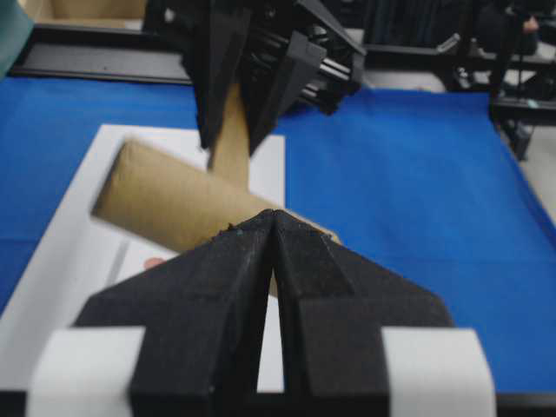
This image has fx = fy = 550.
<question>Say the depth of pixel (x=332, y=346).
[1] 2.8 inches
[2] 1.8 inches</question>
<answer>1</answer>
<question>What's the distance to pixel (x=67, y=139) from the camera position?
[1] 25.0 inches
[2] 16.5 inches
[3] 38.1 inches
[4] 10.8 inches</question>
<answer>1</answer>
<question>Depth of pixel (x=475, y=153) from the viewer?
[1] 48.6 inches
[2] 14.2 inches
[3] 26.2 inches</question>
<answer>3</answer>
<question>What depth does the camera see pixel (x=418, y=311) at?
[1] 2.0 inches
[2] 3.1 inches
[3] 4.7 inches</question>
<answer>2</answer>
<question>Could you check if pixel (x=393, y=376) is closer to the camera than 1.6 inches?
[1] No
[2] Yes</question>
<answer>1</answer>
